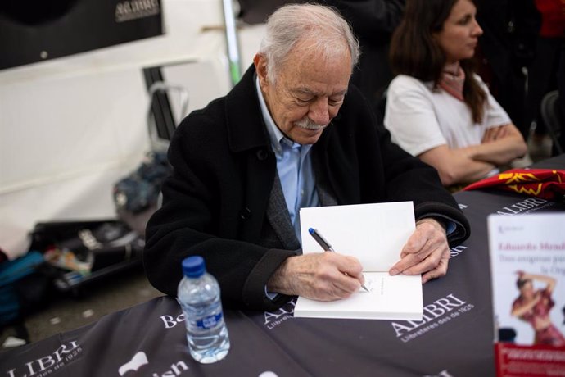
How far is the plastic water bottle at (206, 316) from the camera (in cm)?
95.4
